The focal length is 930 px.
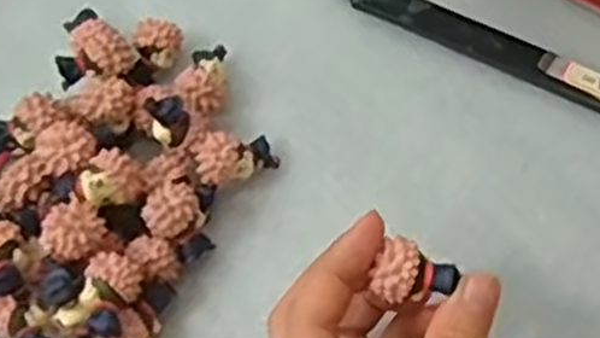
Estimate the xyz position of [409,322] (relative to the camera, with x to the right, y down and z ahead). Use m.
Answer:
(0.038, 0.052, 0.319)

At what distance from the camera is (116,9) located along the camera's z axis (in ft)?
1.40

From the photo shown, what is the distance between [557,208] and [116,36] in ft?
0.64

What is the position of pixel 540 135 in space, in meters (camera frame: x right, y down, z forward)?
(0.096, -0.013, 0.365)

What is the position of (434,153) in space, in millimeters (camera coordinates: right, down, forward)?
(54, -6, 370)

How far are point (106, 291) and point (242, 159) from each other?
0.07 m

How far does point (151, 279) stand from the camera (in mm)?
355

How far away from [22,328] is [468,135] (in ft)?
0.60

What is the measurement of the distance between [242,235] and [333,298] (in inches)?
3.51

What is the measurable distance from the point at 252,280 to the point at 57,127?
0.09m

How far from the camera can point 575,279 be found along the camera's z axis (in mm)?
336

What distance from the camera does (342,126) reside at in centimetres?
38.3

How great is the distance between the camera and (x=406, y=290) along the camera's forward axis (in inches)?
11.53

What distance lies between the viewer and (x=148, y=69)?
0.41 meters

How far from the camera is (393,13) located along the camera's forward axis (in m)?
0.39

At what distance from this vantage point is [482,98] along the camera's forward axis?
0.38 m

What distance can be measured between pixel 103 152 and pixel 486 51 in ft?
0.51

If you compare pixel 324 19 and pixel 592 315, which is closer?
pixel 592 315

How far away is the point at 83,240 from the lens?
343 millimetres

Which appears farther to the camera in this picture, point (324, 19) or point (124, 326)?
point (324, 19)
